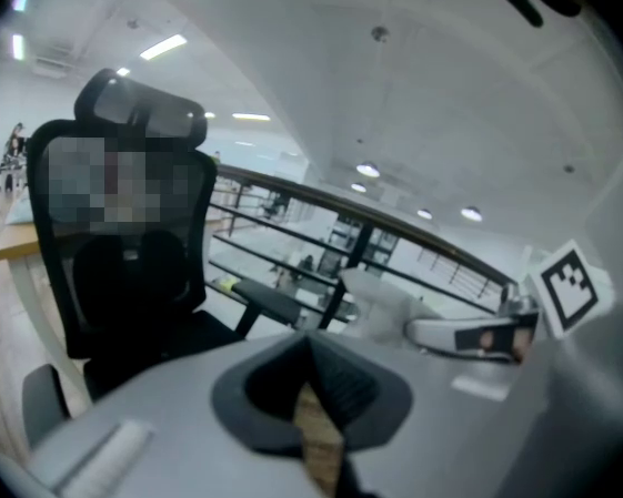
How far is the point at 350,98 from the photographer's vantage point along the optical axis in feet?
8.146

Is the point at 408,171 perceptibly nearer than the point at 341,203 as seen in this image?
No

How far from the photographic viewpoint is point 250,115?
3.659m

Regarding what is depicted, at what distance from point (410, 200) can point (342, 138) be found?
320.6 centimetres

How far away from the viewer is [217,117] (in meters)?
3.873

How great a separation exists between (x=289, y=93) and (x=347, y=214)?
7.680 ft

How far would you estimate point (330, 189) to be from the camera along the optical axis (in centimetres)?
623.7

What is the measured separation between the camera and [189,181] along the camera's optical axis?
1.370 ft

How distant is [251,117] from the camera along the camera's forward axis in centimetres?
368.4

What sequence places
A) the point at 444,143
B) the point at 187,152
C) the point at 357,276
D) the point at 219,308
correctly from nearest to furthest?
the point at 357,276
the point at 187,152
the point at 219,308
the point at 444,143

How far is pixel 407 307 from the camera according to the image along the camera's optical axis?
168 millimetres

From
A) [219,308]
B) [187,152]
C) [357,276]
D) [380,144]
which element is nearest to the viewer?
[357,276]

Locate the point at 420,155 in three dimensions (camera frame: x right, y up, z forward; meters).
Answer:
(2.626, 2.233, 3.340)

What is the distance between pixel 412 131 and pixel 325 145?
2.188 metres

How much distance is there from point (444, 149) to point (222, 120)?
6.035 metres

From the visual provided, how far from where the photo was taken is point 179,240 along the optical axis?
41.2cm

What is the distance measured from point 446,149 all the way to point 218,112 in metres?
5.909

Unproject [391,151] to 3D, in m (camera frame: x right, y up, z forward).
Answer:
(2.022, 2.450, 3.656)

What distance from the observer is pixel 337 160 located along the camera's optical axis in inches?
198.71

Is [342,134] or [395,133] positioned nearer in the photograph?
[395,133]

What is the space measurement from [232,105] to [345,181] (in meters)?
4.358

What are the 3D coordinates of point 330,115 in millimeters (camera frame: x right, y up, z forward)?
(433, 2892, 3065)

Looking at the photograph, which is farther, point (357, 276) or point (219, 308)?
point (219, 308)
